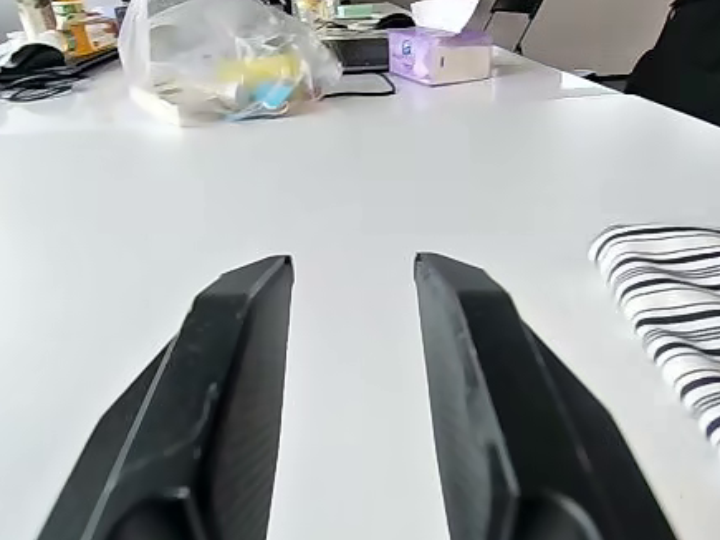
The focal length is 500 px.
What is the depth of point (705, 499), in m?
0.152
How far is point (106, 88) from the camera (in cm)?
70.0
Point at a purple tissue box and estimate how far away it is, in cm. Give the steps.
Location: (431, 57)
Opposite edges: (389, 57), (490, 57)
Apparent size = 490 - 389 = 101 px
Actual size ~ 14.6 cm
Distance from the camera = focal length * actual size / apparent size = 500 * 14.6 / 101 = 72.3 cm
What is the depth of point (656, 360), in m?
0.205
